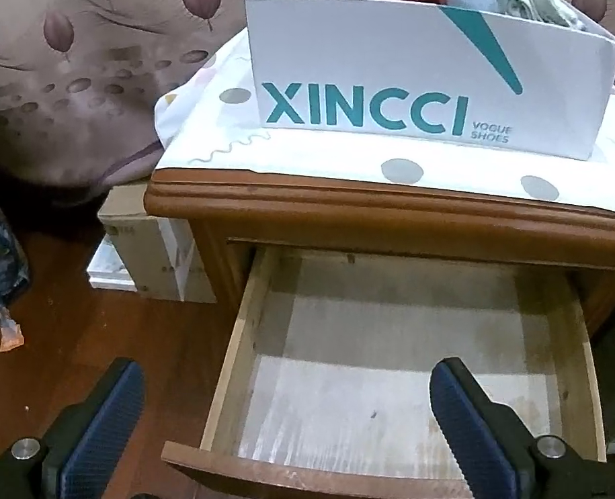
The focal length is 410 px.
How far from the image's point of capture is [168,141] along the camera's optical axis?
0.57 metres

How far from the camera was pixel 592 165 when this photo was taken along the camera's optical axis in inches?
11.41

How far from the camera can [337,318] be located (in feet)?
1.53

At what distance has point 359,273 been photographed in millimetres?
509

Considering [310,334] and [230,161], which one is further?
[310,334]

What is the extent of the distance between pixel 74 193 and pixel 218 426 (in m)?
0.71

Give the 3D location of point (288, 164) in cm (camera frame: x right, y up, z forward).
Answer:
(-1.4, 6.2, 29.8)

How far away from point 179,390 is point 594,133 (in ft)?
2.32

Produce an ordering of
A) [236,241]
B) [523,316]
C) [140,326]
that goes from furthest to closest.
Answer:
[140,326] → [523,316] → [236,241]

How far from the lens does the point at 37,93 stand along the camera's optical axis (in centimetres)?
62.5

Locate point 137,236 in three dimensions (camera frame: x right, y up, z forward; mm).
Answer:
(-293, 23, 672)

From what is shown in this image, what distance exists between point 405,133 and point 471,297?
24.8 cm

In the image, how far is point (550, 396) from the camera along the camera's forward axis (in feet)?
1.24

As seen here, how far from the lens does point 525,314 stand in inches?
17.66

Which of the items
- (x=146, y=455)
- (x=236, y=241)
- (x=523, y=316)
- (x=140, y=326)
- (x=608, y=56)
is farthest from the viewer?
(x=140, y=326)

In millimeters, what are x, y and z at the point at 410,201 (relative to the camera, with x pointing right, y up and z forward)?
(70, 32, 274)

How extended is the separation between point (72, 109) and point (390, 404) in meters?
0.73

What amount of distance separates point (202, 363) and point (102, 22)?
62.2 cm

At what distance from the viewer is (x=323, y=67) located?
28.8 centimetres

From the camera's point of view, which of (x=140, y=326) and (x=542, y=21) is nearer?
(x=542, y=21)

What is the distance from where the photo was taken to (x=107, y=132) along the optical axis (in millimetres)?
702

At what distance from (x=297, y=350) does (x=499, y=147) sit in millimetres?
290

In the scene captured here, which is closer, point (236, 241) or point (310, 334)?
point (236, 241)
